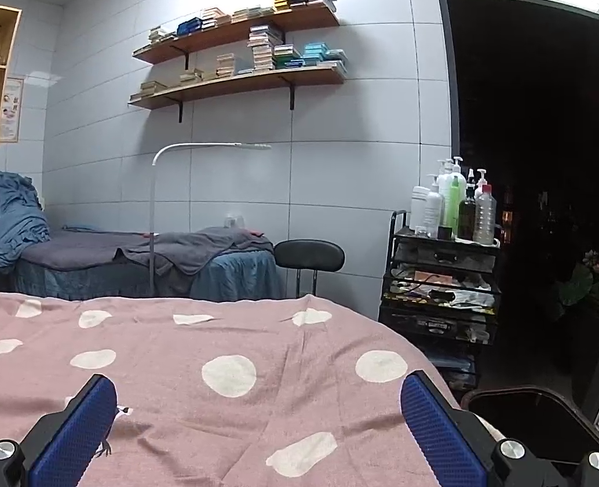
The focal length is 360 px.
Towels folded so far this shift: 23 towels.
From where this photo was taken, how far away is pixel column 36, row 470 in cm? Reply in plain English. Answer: About 5 cm.
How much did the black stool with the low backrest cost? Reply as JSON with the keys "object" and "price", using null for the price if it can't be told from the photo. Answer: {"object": "black stool with low backrest", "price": null}
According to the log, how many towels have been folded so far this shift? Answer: 23 towels
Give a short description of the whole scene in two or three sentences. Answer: A pink cover with cream spots fills the foreground, with two gripper fingers reaching in at the bottom edge. Behind it are a second bed with dark coverings, a white curved lamp, a black seat and a black rack topped with bottles. Two wooden shelves of stacked items hang on the pale tiled wall, and a dark opening is on the right.
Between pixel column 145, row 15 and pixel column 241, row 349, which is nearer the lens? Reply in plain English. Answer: The closer one is pixel column 241, row 349.
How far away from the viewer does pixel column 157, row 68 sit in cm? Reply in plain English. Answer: Approximately 194 cm.
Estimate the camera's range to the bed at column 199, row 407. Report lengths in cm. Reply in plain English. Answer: 35 cm, roughly.
